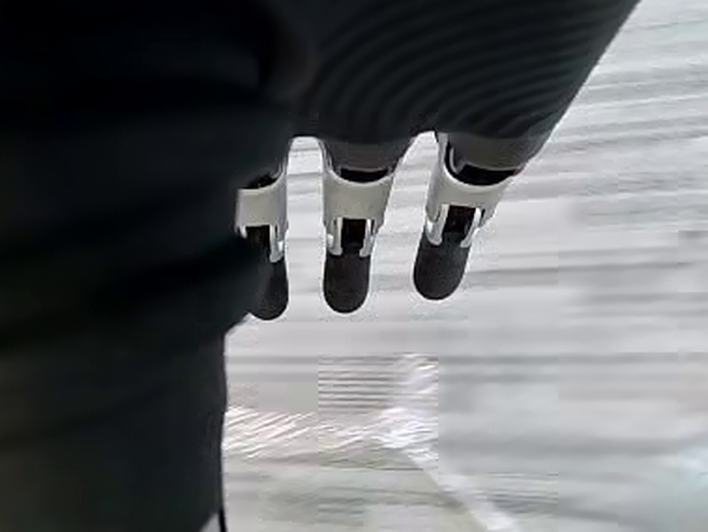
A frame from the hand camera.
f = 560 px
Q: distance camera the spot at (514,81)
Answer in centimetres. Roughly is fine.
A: Somewhere near 9 centimetres.
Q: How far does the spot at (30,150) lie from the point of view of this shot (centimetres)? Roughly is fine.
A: About 4 centimetres.
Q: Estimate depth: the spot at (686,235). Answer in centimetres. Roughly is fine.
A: Maybe 57 centimetres.
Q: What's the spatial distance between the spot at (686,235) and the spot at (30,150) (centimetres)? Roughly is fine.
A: That's roughly 62 centimetres.
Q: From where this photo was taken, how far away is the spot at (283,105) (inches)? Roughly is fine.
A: Maybe 3 inches.
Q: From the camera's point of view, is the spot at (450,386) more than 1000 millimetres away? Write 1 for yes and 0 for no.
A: 0
